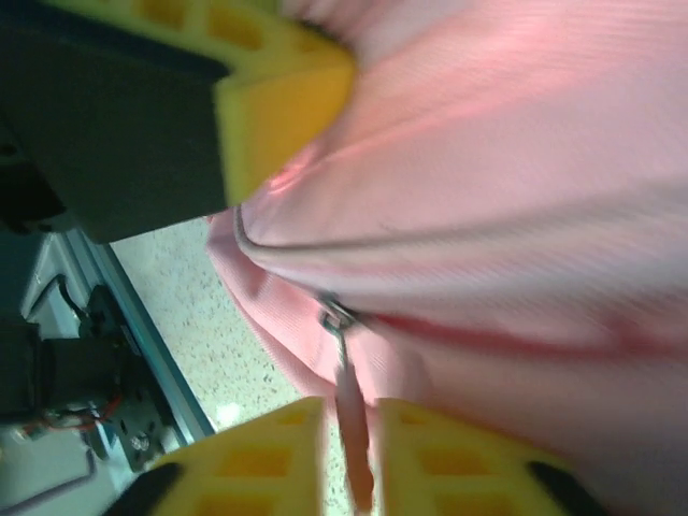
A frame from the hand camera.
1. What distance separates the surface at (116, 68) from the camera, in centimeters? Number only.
6.1
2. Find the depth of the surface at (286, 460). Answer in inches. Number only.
2.7
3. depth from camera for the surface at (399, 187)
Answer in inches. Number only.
3.6
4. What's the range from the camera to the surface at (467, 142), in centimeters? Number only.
8.2
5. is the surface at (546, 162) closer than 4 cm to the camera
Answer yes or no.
no
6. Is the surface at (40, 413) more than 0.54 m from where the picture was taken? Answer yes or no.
no
